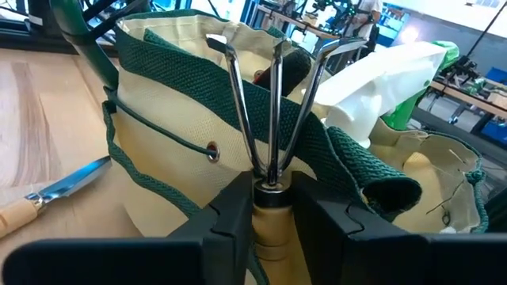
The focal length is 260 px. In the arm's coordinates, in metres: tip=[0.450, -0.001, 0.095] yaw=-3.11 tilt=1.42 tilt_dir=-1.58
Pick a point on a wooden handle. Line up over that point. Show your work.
Wooden handle: pixel (18, 213)
Going straight down, the gripper lands at: (277, 184)
Gap right in the image ~ -0.140 m
Gap up in the image ~ 0.030 m (measured parallel to the ground, though from here the point appears below the landing spot)
Image right, in the arm's axes = (cos(yaw), sin(yaw)) = (cos(-3.11), sin(-3.11)) = (-1.000, -0.032)
Image up, in the arm's axes = (-sin(yaw), cos(yaw)) = (0.032, -1.000)
Move = gap right * image right + gap up * image up = -0.140 * (-1.000, -0.032) + 0.030 * (0.032, -1.000) = (0.141, -0.026) m
Goal = tip + move = (0.450, -0.001) + (0.141, -0.026) = (0.591, -0.027) m
Distance to move = sqrt(0.141**2 + (-0.026)**2) = 0.143 m
Lined up already (within 0.02 m)? 0.143 >= 0.02, so no
